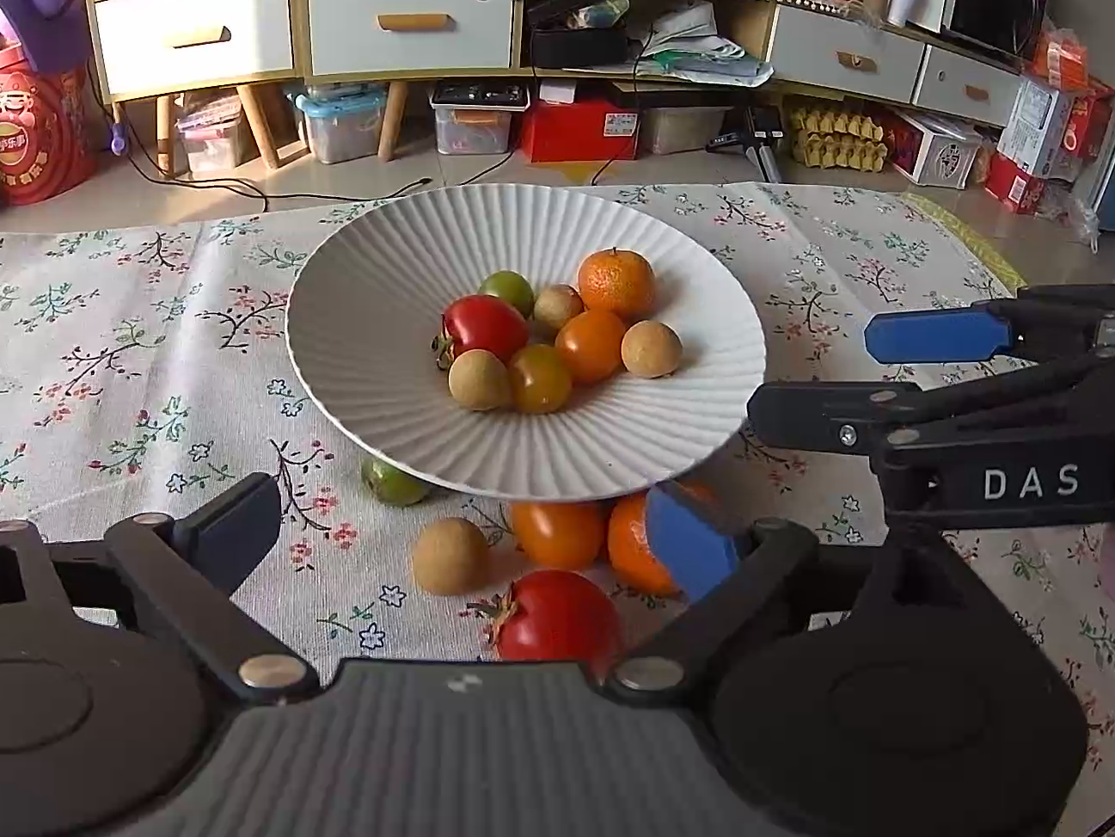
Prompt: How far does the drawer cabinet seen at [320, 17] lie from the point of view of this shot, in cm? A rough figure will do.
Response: The drawer cabinet seen at [320, 17] sits about 98 centimeters away.

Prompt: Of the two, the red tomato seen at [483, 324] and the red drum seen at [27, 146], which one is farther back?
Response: The farther one is the red drum.

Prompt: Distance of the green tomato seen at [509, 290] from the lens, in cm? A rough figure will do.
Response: Depth: 30 centimeters.

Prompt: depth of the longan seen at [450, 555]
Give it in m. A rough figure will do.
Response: It's 0.21 meters away.

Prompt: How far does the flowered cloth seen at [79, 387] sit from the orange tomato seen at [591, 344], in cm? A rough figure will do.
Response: approx 25 centimeters

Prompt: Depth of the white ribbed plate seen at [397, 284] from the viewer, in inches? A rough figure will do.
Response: Roughly 12 inches from the viewpoint.

